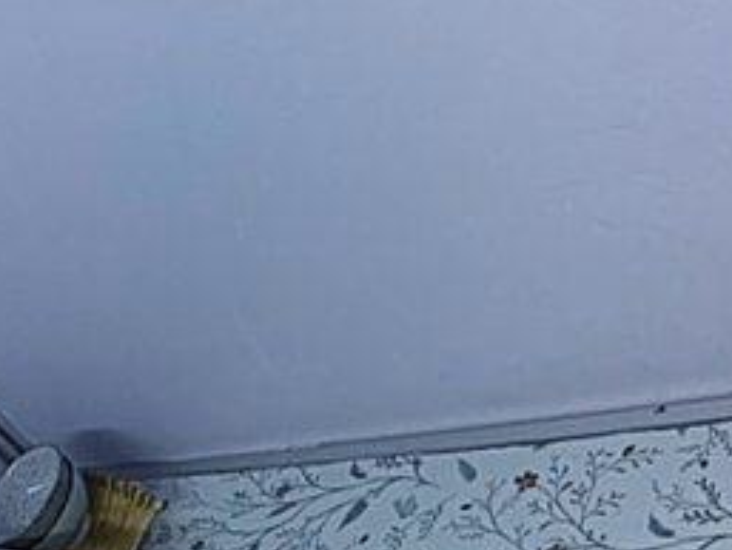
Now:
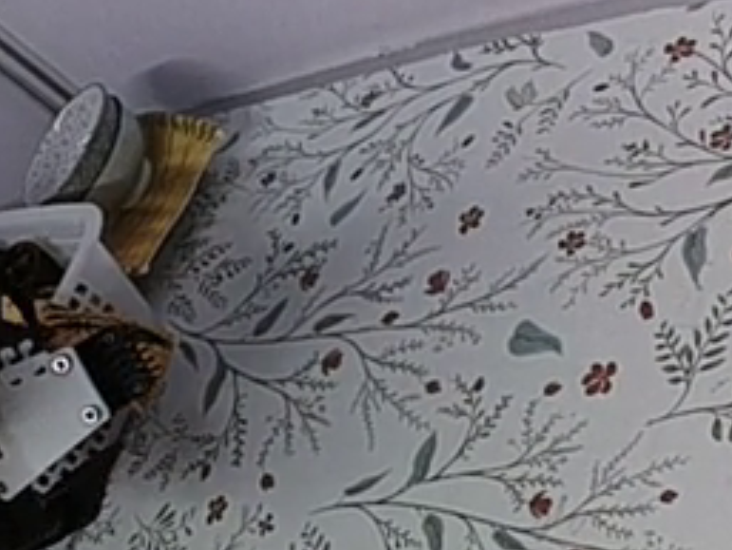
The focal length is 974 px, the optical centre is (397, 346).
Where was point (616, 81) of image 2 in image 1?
[478, 502]
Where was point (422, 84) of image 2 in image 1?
[327, 485]
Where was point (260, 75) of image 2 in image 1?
[184, 450]
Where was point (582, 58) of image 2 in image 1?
[452, 481]
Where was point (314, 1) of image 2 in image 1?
[241, 406]
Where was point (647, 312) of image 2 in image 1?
out of view
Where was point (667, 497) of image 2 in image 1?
out of view
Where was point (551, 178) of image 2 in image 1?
out of view
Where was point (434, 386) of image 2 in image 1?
out of view
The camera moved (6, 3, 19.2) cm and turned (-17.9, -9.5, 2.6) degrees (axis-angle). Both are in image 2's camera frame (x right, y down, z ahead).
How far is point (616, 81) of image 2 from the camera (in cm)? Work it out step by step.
Same point in image 1: (478, 502)
Lens distortion: too large to triangulate
Estimated depth ~ 50.0 cm
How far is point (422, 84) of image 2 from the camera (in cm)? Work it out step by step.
Same point in image 1: (327, 485)
Lens distortion: too large to triangulate
Estimated depth ~ 61.6 cm
